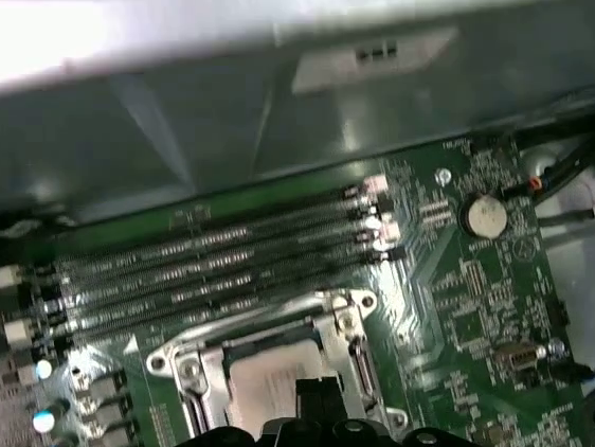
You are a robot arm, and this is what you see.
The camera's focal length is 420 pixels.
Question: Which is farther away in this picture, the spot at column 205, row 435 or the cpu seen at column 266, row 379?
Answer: Between the spot at column 205, row 435 and the cpu seen at column 266, row 379, the object deeper in the scene is the cpu seen at column 266, row 379.

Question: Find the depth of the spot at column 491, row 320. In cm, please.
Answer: The spot at column 491, row 320 has a depth from the camera of 20.0 cm.

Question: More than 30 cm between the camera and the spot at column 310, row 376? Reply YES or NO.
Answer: NO

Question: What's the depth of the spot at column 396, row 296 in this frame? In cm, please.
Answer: Seen from the camera, the spot at column 396, row 296 lies at a depth of 19.3 cm.

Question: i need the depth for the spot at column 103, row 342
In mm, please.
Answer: The distance between the lens and the spot at column 103, row 342 is 170 mm.

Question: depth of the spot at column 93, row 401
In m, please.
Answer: The camera sees the spot at column 93, row 401 at a depth of 0.167 m.

